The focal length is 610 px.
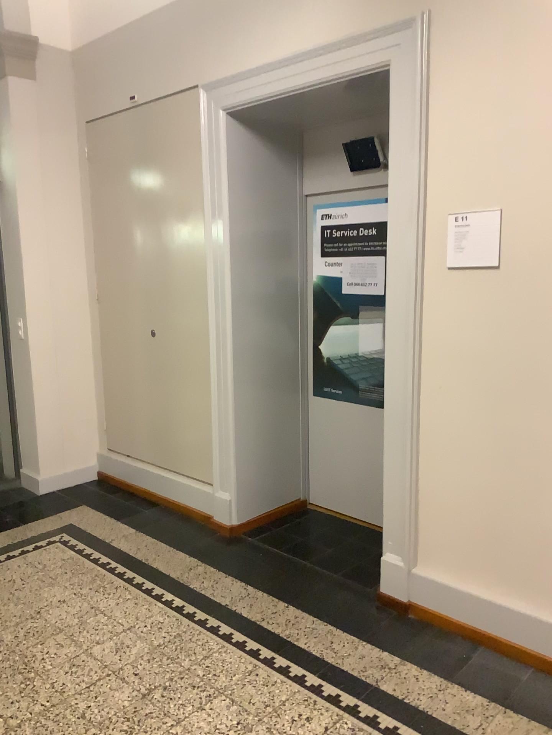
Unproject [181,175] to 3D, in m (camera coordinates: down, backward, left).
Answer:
(-1.06, -3.50, 0.54)

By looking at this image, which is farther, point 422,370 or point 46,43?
point 46,43

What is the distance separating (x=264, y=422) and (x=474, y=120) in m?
2.06

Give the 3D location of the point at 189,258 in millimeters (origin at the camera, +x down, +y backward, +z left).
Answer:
(-589, -3559, 495)

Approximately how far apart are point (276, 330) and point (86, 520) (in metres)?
1.65

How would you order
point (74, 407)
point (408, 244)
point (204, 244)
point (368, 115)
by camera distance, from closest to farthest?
point (408, 244), point (368, 115), point (204, 244), point (74, 407)

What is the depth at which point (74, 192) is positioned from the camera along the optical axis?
13.8 ft

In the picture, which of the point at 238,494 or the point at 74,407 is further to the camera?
the point at 74,407

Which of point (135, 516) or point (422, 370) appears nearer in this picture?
point (422, 370)

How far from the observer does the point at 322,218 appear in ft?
12.0

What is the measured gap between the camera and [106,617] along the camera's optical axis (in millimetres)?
2711

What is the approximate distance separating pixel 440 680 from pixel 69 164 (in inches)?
147

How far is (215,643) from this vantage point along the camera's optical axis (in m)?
2.52

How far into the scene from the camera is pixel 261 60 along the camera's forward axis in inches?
118

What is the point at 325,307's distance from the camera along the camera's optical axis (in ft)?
12.3

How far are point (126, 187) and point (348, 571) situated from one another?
269 cm

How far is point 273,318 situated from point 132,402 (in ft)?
4.05

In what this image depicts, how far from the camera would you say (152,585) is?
2.96 m

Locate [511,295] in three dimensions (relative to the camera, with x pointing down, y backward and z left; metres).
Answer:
(-0.24, -2.30, -0.89)

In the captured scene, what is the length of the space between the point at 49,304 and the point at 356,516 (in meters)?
2.49

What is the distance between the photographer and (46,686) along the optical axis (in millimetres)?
2283

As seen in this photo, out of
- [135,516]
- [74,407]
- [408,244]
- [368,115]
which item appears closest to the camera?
[408,244]

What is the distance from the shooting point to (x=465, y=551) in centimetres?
256
